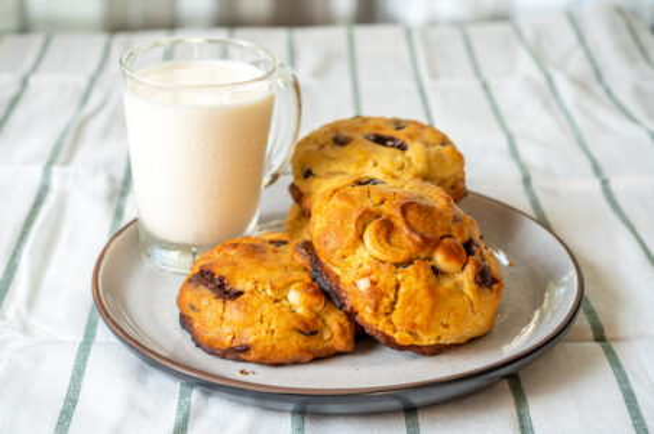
Give the depth of the cookie at 404,264 relative to the camera. approximately 22.0 inches
Measure the cookie at 404,264 to the glass of milk at 204,139, straight line. approximately 5.4 inches
Depth of the dark chocolate chip at 216,284 from the viewer? approximately 22.5 inches
Distance between point 3,181 and the ceramic plate at 371,362 please approximately 12.7 inches
Give me the depth of the ceramic plate at 371,362. approximately 22.3 inches
Could you check which is nearer to the camera, the glass of milk at 204,139 or point 3,181? the glass of milk at 204,139
